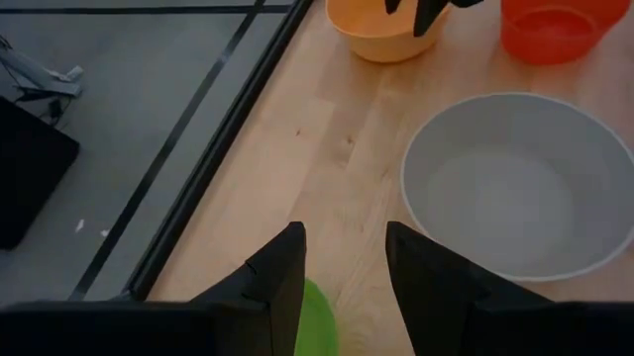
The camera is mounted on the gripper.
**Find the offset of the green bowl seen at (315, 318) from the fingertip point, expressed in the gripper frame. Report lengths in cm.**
1.4 left, 17.0 down, 14.3 forward

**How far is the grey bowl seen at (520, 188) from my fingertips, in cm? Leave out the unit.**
26.7

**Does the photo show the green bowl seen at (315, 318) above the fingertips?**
no

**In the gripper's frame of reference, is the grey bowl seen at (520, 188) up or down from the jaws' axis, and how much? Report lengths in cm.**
5.5 down

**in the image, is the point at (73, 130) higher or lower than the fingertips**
higher

